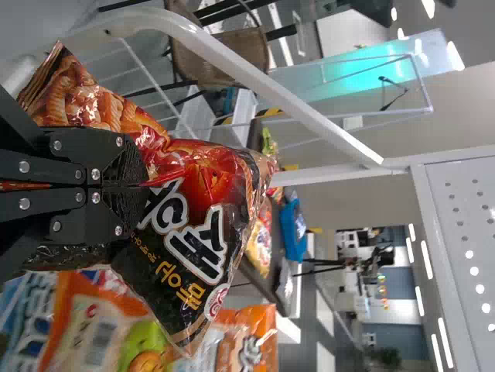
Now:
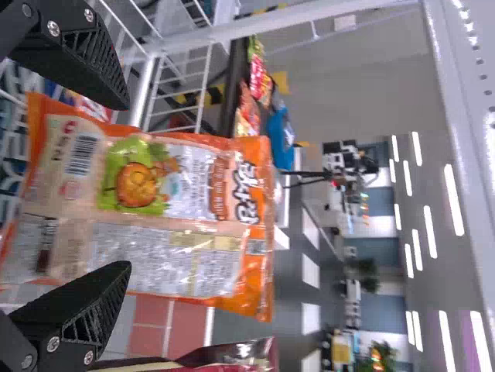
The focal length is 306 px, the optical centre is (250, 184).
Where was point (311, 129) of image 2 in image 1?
[323, 215]
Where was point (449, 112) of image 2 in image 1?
[445, 304]
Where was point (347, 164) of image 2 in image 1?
[362, 243]
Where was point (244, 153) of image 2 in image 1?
[250, 326]
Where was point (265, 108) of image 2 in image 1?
[277, 203]
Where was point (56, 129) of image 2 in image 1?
[79, 311]
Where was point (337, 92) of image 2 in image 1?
[347, 183]
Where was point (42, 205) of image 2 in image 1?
out of view
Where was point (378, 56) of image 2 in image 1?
[385, 152]
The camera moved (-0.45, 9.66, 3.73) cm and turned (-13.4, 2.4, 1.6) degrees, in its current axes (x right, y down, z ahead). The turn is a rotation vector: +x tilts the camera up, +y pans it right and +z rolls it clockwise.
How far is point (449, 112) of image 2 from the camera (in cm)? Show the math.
Match in image 1: (445, 304)
Lens distortion: small
Without the rotation = (445, 304) rotated by (13.4, -2.4, -1.6) degrees = (419, 220)
Shift in y = 220 - 112 = 108 px
Pixels from centre = 220 - 184 = 36 px
Depth = (focal length * move down - pixels from centre * move ahead) / shift = (306 * 9.66 - 36 * 3.73) / 108 = (2955.96 - 134.28) / 108 = 2821.68 / 108 = 26.1 cm
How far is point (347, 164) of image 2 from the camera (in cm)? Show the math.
Match in image 1: (362, 243)
Lens distortion: small
Without the rotation = (362, 243) rotated by (13.4, -2.4, -1.6) degrees = (347, 168)
Shift in y = 168 - 164 = 4 px, too small to triangulate
Depth by eye: about 701.3 cm
